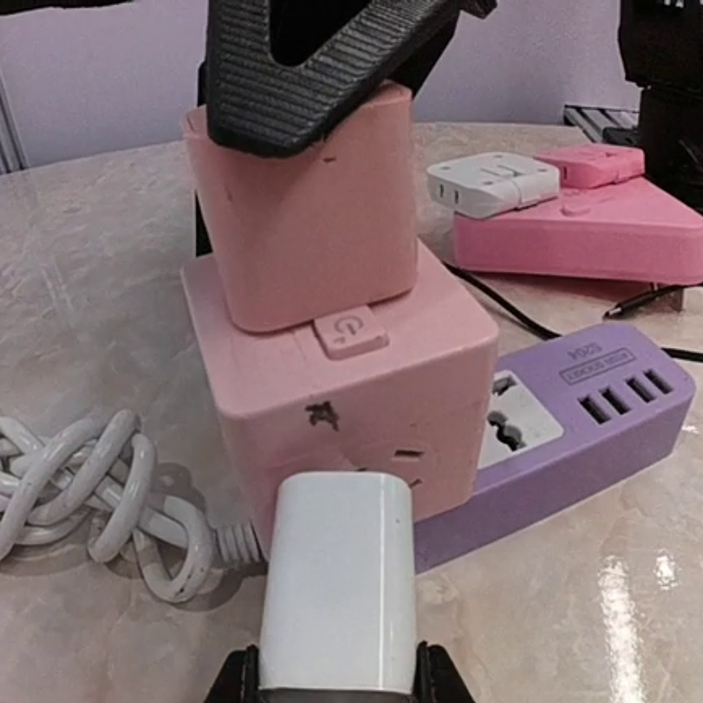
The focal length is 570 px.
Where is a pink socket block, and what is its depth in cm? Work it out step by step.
Location: (313, 230)
Opposite edges: (207, 223), (413, 197)
Span in the image = √((413 − 207)² + (223 − 197)²) = 208 px
Real span ≈ 3.9 cm
Depth = focal length × real span ÷ span in the image = 570 × 3.9 ÷ 208 = 10.7 cm
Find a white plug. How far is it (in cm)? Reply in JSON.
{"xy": [485, 185], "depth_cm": 26.5}
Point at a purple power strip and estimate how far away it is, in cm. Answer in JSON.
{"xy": [619, 396], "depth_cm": 17.0}
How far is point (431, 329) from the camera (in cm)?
10.9
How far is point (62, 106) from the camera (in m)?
0.642
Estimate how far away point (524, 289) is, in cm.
28.2
